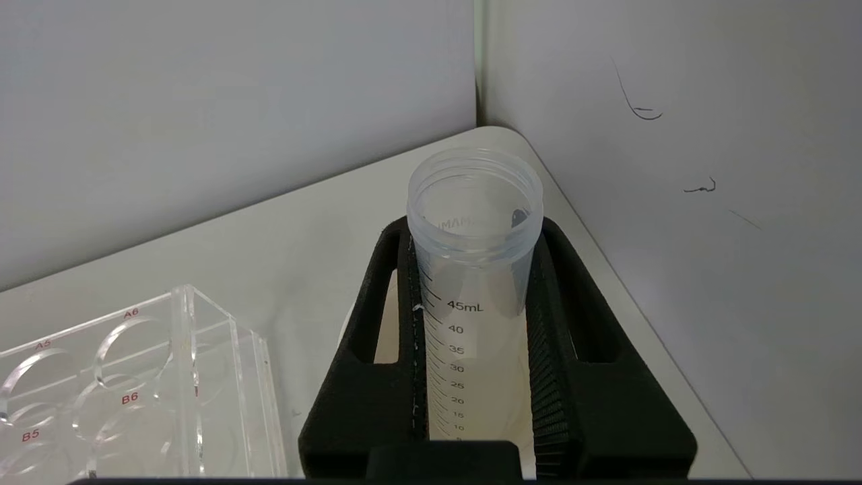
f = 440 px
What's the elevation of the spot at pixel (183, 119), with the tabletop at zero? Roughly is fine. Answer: 69 mm
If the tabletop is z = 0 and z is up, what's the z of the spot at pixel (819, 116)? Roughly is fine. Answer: 141 mm
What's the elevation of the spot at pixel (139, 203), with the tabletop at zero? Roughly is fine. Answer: 22 mm
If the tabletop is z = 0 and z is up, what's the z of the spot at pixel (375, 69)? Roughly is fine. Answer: 58 mm
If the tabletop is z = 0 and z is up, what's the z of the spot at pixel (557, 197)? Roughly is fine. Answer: 0 mm
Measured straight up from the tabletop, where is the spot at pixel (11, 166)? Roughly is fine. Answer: 74 mm
